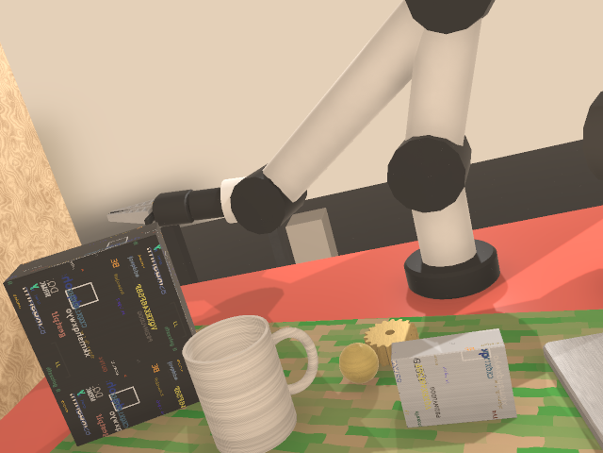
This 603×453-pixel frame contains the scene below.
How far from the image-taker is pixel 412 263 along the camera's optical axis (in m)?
0.702

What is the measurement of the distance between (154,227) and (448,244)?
0.349 meters

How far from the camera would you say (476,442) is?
423 mm

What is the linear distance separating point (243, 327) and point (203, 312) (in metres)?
0.312

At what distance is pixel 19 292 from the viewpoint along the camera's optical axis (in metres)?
0.513

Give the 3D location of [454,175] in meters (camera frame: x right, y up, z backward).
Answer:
(0.174, 0.058, -0.609)

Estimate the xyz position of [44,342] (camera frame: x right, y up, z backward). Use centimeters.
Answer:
(-25.5, -11.5, -52.9)

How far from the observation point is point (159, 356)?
0.560 metres

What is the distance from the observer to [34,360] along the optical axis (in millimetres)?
815

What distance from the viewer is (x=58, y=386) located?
1.780 feet

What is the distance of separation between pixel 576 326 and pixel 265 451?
32.8 cm

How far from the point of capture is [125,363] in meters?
0.554

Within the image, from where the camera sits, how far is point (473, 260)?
0.664 metres

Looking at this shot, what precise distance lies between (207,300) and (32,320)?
1.185 feet

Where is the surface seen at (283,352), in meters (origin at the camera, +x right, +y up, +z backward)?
(-0.022, -0.150, -0.638)

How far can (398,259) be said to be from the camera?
821mm

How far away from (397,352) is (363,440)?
0.083 metres
